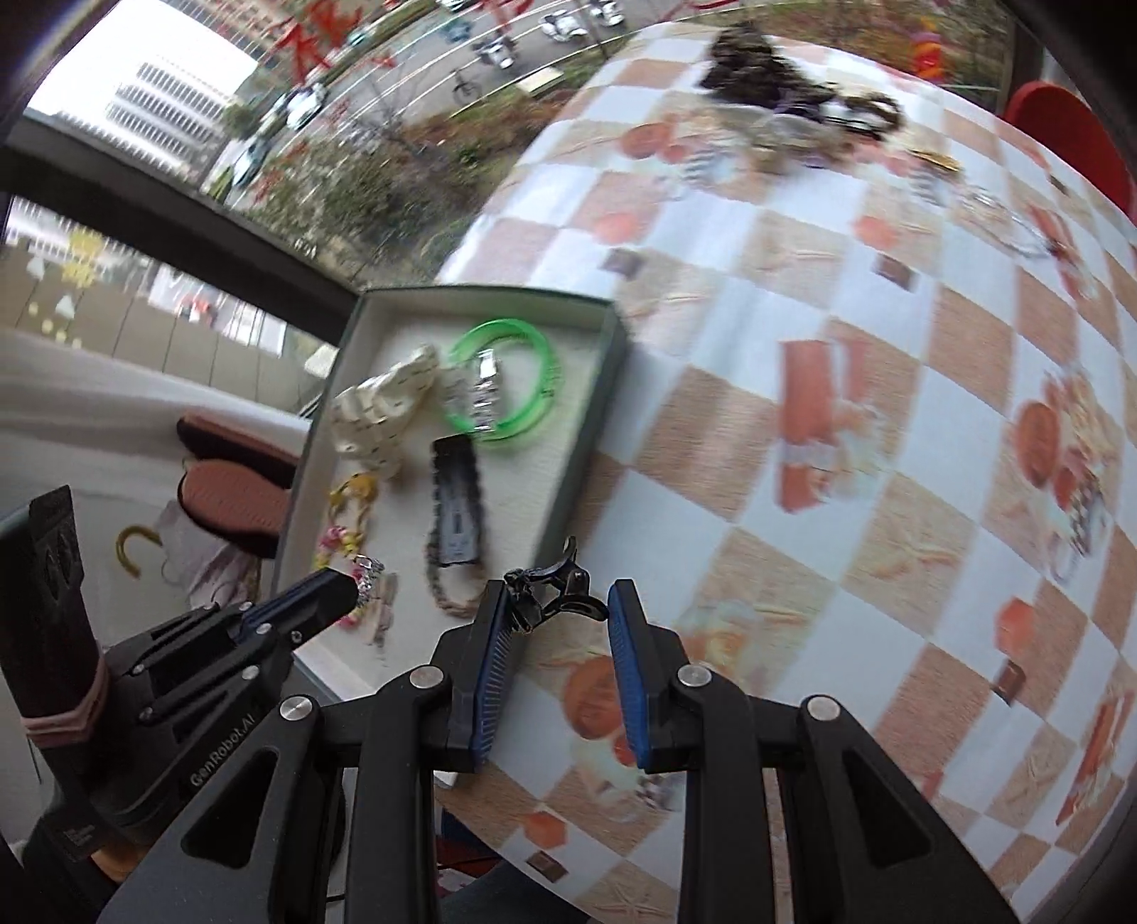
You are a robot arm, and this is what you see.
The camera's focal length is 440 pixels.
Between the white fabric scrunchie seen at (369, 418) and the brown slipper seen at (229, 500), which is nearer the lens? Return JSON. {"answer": "white fabric scrunchie"}
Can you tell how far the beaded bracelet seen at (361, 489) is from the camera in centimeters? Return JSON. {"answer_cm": 29.4}
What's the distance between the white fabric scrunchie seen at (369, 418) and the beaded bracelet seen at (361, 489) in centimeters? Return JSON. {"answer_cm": 8.0}
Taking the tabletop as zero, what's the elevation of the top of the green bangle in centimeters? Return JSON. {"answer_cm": 1.8}
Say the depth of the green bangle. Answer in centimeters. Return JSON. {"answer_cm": 27.2}
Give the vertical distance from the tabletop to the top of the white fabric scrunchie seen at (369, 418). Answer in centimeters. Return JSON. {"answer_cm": 6.9}
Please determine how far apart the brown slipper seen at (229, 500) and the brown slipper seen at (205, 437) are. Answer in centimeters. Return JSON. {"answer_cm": 13.6}
